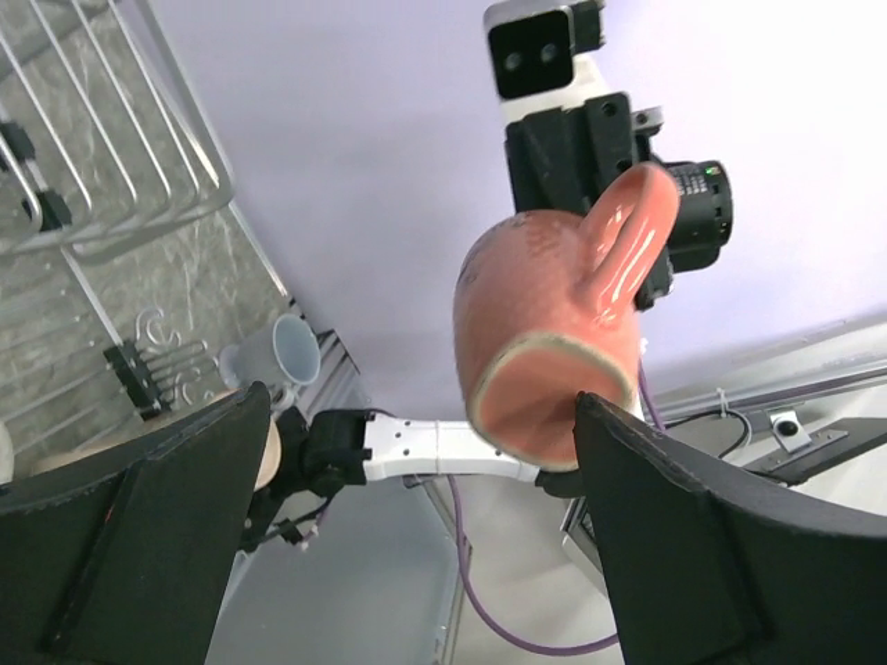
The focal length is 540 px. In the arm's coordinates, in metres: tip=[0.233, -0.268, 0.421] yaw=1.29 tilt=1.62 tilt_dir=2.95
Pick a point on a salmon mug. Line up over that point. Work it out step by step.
Salmon mug: pixel (546, 333)
Where the gripper would land: (420, 400)
Gap right in the picture ≈ -0.002 m
Gap up in the picture ≈ 0.007 m
Picture right, in the arm's axes = (cos(yaw), sin(yaw)) = (cos(1.29), sin(1.29)) = (0.277, 0.961)
Picture up, in the arm's axes = (-sin(yaw), cos(yaw)) = (-0.961, 0.277)
Move = gap right × picture right + gap up × picture up = -0.002 × (0.277, 0.961) + 0.007 × (-0.961, 0.277) = (-0.007, 0.000) m
Target = tip + move = (0.233, -0.268) + (-0.007, 0.000) = (0.226, -0.268) m
Distance to move = √((-0.007)² + 0.000²) = 0.007 m
Lined up to begin with (within 0.02 m)? 0.007 < 0.02, so yes
